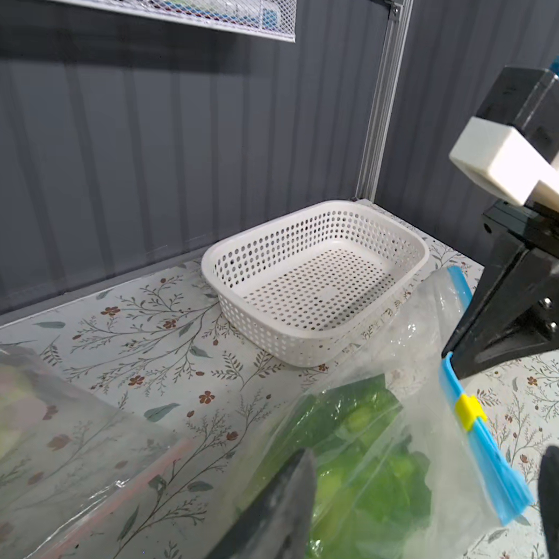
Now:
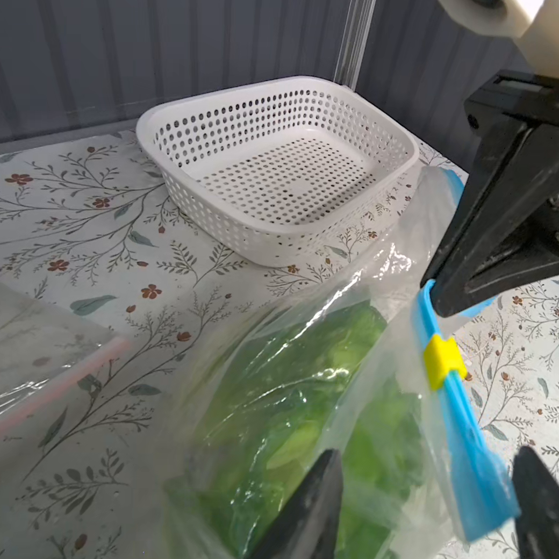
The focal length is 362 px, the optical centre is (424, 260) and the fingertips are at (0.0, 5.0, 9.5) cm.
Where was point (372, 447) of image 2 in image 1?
[386, 495]
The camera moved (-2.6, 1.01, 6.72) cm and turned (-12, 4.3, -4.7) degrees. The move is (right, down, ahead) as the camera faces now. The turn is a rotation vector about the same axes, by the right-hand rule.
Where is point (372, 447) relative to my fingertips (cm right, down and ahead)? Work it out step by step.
Match in image 1: (386, 495)
Lens distortion: small, but non-square pixels can throw off triangulation
Depth by eye ≈ 10.6 cm
Right of the camera ≈ -1.5 cm
Down from the camera ≈ 5.1 cm
Offset = (right, down, depth) - fingertips = (-1.5, 5.1, 10.6) - (0.0, 5.0, 9.5) = (-1.5, 0.1, 1.1) cm
Between the fingers? maybe
